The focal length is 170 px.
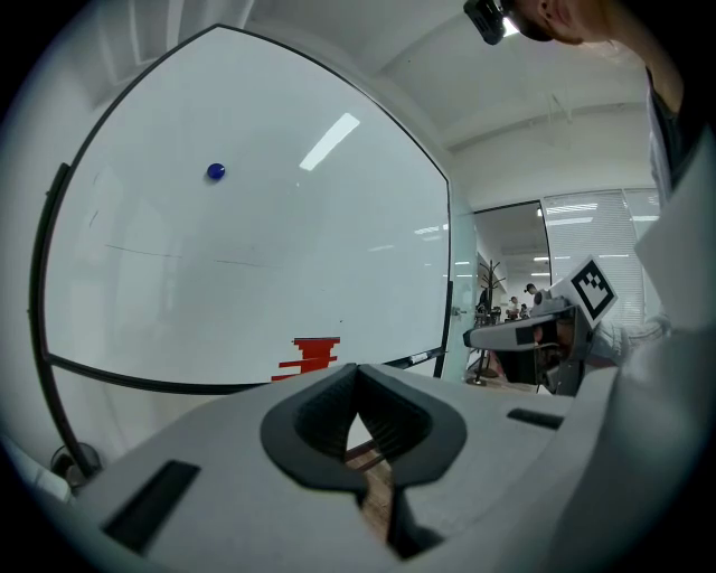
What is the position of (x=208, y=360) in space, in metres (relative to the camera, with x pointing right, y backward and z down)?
(-0.235, -0.204, 0.126)

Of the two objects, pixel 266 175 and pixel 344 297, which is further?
pixel 344 297

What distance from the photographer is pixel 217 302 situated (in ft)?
0.720

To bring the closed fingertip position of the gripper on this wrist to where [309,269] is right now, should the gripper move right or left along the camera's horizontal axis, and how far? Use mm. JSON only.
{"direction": "left", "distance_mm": 99}

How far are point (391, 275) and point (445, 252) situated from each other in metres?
0.425

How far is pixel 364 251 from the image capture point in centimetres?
40.7

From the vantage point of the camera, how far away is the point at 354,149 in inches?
15.20

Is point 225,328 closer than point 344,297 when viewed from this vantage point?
Yes

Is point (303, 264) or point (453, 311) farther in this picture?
point (453, 311)

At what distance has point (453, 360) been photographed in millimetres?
1360

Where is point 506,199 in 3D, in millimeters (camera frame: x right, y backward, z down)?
(1842, -1548, -1013)

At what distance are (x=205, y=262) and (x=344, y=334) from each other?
11.75 inches

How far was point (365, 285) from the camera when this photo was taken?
1.340ft

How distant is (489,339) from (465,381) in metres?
2.605

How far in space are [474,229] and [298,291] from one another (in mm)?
2371

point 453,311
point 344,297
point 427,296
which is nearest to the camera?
point 344,297

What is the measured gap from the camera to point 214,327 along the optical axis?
0.214 metres

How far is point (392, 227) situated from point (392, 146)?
318 mm

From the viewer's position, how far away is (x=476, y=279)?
1.770 metres

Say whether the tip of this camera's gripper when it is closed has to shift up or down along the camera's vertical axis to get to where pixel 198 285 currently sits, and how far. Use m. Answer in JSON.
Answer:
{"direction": "up", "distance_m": 0.047}

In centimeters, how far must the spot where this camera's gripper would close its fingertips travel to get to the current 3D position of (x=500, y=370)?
18.6

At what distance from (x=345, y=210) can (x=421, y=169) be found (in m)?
0.494

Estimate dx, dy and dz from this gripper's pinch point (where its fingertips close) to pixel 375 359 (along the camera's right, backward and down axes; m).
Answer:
(0.044, -0.322, 0.158)

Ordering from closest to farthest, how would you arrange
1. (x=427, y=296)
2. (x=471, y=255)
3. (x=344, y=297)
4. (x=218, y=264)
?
1. (x=218, y=264)
2. (x=344, y=297)
3. (x=427, y=296)
4. (x=471, y=255)

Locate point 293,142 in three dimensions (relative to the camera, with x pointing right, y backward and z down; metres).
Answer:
(-0.133, -0.286, -0.296)

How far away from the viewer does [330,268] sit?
0.348 m

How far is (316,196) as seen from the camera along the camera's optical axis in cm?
32.5
